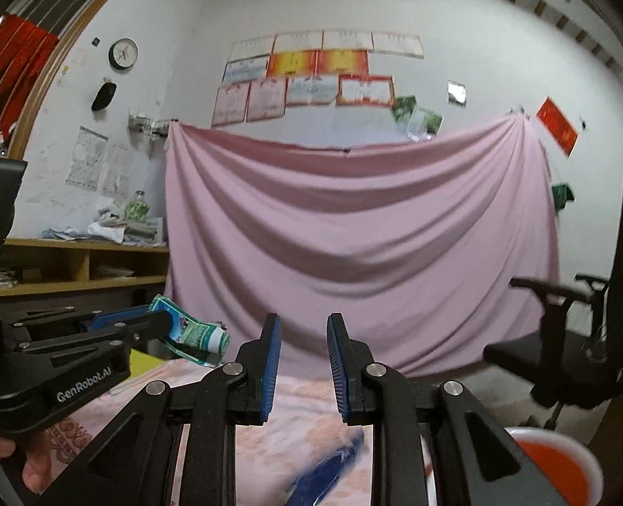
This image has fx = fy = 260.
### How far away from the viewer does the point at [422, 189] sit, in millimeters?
Maybe 954 mm.

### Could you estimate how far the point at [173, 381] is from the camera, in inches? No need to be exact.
Close to 11 in.

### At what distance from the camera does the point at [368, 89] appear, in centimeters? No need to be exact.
103 cm.

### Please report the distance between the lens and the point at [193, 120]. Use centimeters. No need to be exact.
It's roughly 117 cm from the lens.

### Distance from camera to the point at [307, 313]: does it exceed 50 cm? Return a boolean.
True

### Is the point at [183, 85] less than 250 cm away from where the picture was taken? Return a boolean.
True

